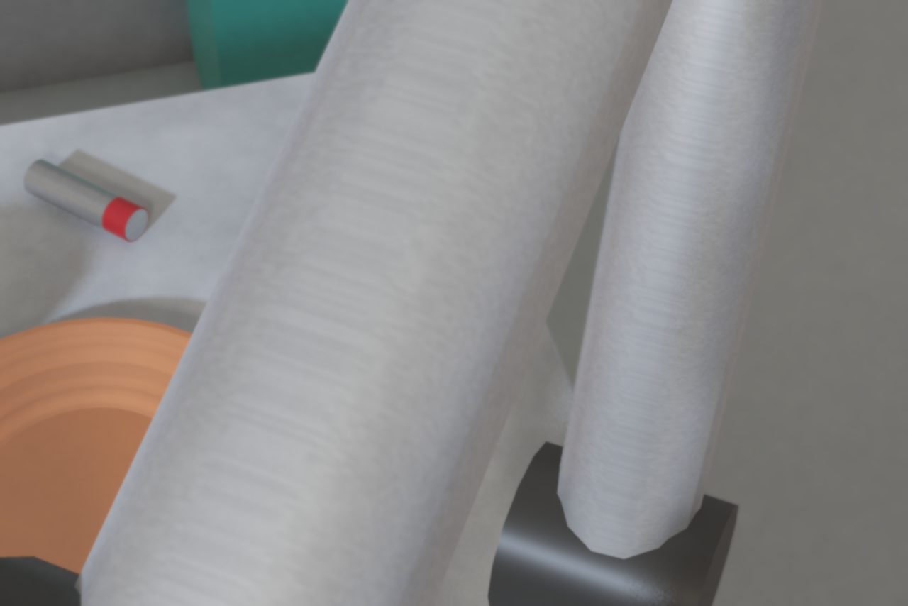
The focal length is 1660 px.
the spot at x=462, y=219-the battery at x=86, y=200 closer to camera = spot at x=462, y=219
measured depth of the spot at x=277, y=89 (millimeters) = 891
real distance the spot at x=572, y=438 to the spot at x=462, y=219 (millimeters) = 304
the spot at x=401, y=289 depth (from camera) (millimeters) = 225
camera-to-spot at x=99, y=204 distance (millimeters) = 804
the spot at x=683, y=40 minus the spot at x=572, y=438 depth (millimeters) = -85
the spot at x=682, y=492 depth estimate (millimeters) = 521
